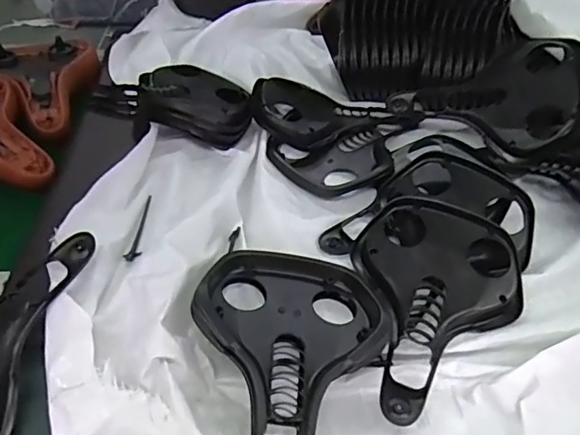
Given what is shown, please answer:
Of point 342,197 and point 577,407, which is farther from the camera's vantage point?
point 342,197

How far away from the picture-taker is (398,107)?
0.78 metres

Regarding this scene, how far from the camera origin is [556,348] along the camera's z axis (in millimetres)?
502

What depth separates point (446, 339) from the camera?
0.50 m

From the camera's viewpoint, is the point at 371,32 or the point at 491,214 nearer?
the point at 491,214

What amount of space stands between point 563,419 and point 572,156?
368 mm

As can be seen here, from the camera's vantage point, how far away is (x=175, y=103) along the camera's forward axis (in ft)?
2.21

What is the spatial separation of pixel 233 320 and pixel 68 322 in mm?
151

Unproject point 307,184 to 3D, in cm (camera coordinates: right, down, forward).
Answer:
(2.3, -4.2, 68.1)

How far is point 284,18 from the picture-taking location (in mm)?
1023

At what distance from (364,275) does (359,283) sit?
0.144 feet

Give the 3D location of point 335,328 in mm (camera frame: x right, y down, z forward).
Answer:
(44, 106, 502)

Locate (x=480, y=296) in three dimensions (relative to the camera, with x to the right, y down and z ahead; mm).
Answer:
(190, 79, 535)

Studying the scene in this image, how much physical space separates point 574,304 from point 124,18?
3.099 ft

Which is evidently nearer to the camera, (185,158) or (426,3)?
(185,158)

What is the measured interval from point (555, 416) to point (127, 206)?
487 mm

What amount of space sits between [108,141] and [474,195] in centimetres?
47.9

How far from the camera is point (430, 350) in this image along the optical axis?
501 mm

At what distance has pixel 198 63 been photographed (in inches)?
34.40

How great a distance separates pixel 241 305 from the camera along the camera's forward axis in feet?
1.70

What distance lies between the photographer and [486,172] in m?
0.63

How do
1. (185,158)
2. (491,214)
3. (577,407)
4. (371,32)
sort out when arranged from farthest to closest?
(371,32) → (185,158) → (491,214) → (577,407)

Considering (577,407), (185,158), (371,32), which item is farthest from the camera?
(371,32)
